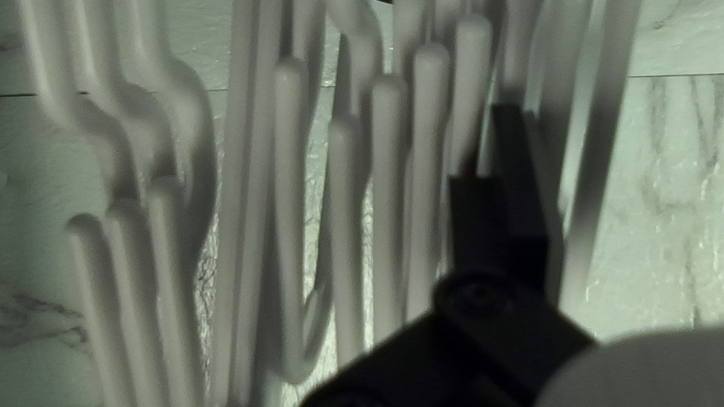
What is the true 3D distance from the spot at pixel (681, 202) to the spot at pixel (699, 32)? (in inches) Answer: 2.8 inches.
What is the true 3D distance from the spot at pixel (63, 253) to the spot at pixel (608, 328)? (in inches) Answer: 10.6 inches.
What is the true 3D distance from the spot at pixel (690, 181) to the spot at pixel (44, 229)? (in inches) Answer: 12.3 inches.
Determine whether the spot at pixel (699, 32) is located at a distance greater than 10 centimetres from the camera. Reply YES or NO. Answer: YES.
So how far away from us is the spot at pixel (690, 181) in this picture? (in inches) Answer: 13.7 inches.
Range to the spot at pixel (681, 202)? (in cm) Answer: 35.1 centimetres.
